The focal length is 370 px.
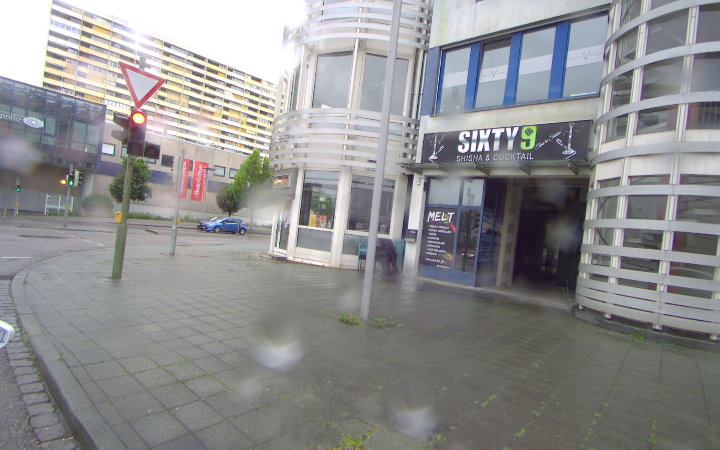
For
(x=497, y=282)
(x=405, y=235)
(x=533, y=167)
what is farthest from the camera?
(x=405, y=235)

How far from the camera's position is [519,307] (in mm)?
8086

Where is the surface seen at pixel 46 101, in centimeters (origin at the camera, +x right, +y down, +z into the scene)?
(-3201, -1303, 3760)

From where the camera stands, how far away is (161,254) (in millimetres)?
11738

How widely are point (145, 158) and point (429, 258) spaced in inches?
315

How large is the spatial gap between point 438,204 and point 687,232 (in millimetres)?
6295

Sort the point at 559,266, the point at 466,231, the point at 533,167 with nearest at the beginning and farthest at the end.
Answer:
the point at 533,167 → the point at 466,231 → the point at 559,266

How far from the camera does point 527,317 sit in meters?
7.14

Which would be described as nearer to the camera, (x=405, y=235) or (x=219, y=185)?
(x=405, y=235)

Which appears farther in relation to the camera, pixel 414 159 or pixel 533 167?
pixel 414 159

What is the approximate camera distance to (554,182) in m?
11.0

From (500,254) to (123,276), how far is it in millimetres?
10212

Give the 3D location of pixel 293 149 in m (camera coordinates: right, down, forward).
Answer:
(-2.35, -2.84, 12.78)

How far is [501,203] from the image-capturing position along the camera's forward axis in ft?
38.7

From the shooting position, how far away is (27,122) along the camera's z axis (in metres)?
36.4

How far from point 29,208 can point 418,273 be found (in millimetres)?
51405

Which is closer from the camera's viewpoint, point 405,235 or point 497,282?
point 497,282

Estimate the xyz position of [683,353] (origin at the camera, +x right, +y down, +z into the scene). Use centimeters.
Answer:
(490, 173, 563)

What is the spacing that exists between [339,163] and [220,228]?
2347 cm

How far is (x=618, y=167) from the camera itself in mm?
6927

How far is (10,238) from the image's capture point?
40.7ft

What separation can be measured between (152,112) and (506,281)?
10699 mm

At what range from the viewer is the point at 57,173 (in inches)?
1751
